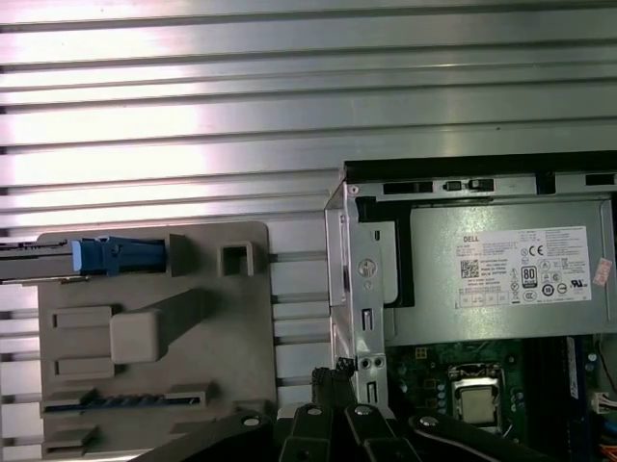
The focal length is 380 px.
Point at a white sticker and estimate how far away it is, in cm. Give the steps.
Position in the image: (522, 267)
Edges: (456, 271), (588, 263)
Apparent size = √((588 - 456)² + (271 - 263)²) = 132 px
Physical size ≈ 7.6 cm
Distance from the camera = focal length · physical size / apparent size = 380 · 7.6 / 132 = 21.9 cm
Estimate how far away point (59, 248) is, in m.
0.213
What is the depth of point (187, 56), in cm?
37.4
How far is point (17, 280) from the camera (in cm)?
21.5
